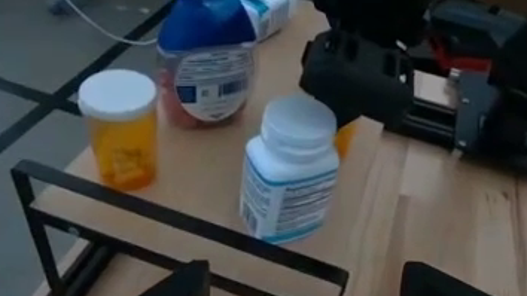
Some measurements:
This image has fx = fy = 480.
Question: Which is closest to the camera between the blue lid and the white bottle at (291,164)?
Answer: The white bottle is nearer.

